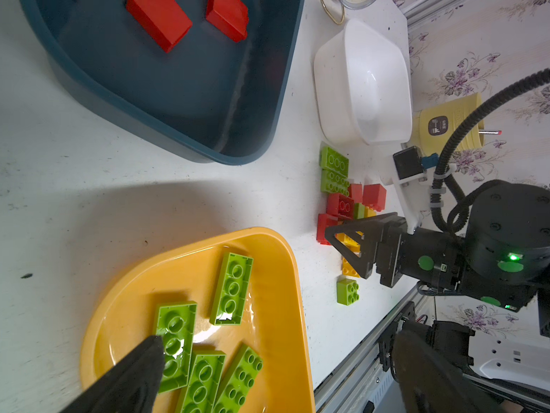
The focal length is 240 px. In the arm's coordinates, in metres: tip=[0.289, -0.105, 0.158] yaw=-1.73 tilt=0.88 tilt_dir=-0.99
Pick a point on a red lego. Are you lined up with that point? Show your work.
Red lego: at (228, 22)
Spot straight below the gripper: (161, 286)
Error right in the picture ≈ 0.049 m
Error up in the picture ≈ 0.239 m
Picture right, in the arm's axes = (cos(yaw), sin(yaw)) = (cos(-1.73), sin(-1.73)) = (-0.159, -0.987)
Picture up, in the arm's axes = (-sin(yaw), cos(yaw)) = (0.987, -0.159)
Move = error right * picture right + error up * picture up = 0.049 * (-0.159, -0.987) + 0.239 * (0.987, -0.159) = (0.228, -0.086) m
Goal = tip + move = (0.289, -0.105) + (0.228, -0.086) = (0.517, -0.191) m
Distance to move = sqrt(0.228^2 + (-0.086)^2) = 0.244 m
Lined up (within 0.02 m)? 0.244 >= 0.02, so no
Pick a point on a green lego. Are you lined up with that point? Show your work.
Green lego: at (245, 367)
Spot straight below the gripper: (161, 286)
Error right in the picture ≈ 0.083 m
Error up in the picture ≈ -0.089 m
Picture right, in the arm's axes = (cos(yaw), sin(yaw)) = (cos(-1.73), sin(-1.73)) = (-0.159, -0.987)
Picture up, in the arm's axes = (-sin(yaw), cos(yaw)) = (0.987, -0.159)
Move = error right * picture right + error up * picture up = 0.083 * (-0.159, -0.987) + (-0.089) * (0.987, -0.159) = (-0.101, -0.068) m
Goal = tip + move = (0.289, -0.105) + (-0.101, -0.068) = (0.188, -0.173) m
Distance to move = sqrt((-0.101)^2 + (-0.068)^2) = 0.122 m
Lined up (within 0.02 m)? 0.122 >= 0.02, so no
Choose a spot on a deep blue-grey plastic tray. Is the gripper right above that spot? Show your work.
Deep blue-grey plastic tray: at (197, 98)
Spot straight below the gripper: (161, 286)
Error right in the picture ≈ 0.026 m
Error up in the picture ≈ 0.162 m
Picture right, in the arm's axes = (cos(yaw), sin(yaw)) = (cos(-1.73), sin(-1.73)) = (-0.159, -0.987)
Picture up, in the arm's axes = (-sin(yaw), cos(yaw)) = (0.987, -0.159)
Move = error right * picture right + error up * picture up = 0.026 * (-0.159, -0.987) + 0.162 * (0.987, -0.159) = (0.156, -0.051) m
Goal = tip + move = (0.289, -0.105) + (0.156, -0.051) = (0.445, -0.156) m
Distance to move = sqrt(0.156^2 + (-0.051)^2) = 0.164 m
Lined up (within 0.02 m)? 0.164 >= 0.02, so no
